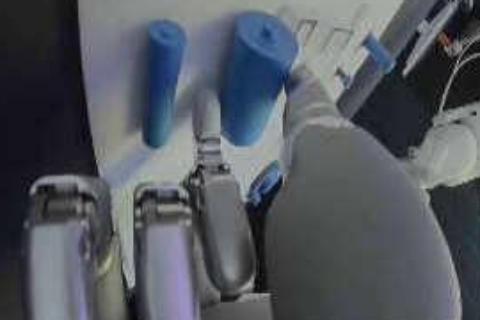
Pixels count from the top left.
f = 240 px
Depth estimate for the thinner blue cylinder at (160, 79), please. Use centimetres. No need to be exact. 9 centimetres
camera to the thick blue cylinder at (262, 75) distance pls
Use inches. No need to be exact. 5 inches
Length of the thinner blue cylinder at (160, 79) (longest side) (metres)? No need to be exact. 0.05 metres
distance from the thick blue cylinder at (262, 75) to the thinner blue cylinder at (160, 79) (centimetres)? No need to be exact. 5 centimetres
